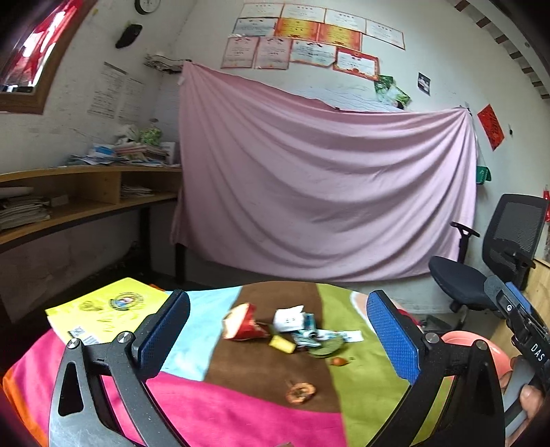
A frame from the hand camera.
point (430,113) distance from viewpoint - 35.4 inches
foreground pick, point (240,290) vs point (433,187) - Point (240,290)
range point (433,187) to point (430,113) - 18.9 inches
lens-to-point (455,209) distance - 39.0 inches
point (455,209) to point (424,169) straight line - 14.2 inches
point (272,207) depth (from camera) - 42.1 inches
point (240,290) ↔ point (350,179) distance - 34.7 inches
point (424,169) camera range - 38.5 inches
